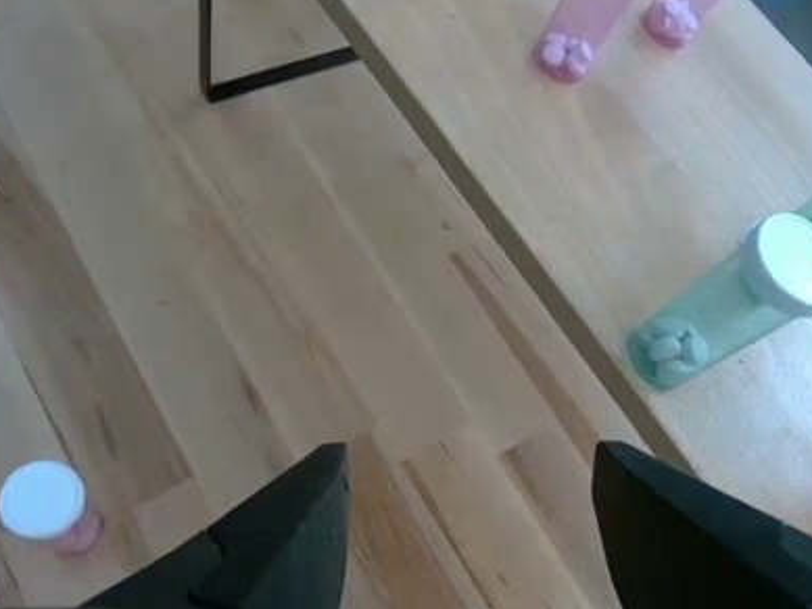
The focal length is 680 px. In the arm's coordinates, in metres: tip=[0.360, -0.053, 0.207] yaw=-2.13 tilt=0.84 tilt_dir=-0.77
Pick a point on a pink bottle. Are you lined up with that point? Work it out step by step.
Pink bottle: at (579, 42)
Where the gripper would land if it went straight down: (328, 604)
Offset right in the image ≈ 0.068 m
Offset up in the image ≈ 0.195 m
Image right, in the arm's axes = (cos(yaw), sin(yaw)) = (cos(-2.13), sin(-2.13)) = (-0.531, -0.848)
Image up, in the arm's axes = (-sin(yaw), cos(yaw)) = (0.848, -0.531)
Move = offset right × image right + offset up × image up = 0.068 × (-0.531, -0.848) + 0.195 × (0.848, -0.531) = (0.129, -0.161) m
New position = tip + move = (0.360, -0.053) + (0.129, -0.161) = (0.489, -0.214) m
Distance to move = √(0.129² + (-0.161)²) = 0.206 m
Lined up (within 0.02 m)? 0.206 ≥ 0.02, so no
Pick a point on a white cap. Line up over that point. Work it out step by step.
White cap: at (792, 255)
Where the gripper would land if it went straight down: (328, 604)
Offset right in the image ≈ 0.084 m
Offset up in the image ≈ 0.062 m
Image right, in the arm's axes = (cos(yaw), sin(yaw)) = (cos(-2.13), sin(-2.13)) = (-0.531, -0.848)
Image up, in the arm's axes = (-sin(yaw), cos(yaw)) = (0.848, -0.531)
Move = offset right × image right + offset up × image up = 0.084 × (-0.531, -0.848) + 0.062 × (0.848, -0.531) = (0.008, -0.104) m
New position = tip + move = (0.360, -0.053) + (0.008, -0.104) = (0.368, -0.157) m
Distance to move = √(0.008² + (-0.104)²) = 0.104 m
Lined up before moving (within 0.02 m)? 0.104 ≥ 0.02, so no
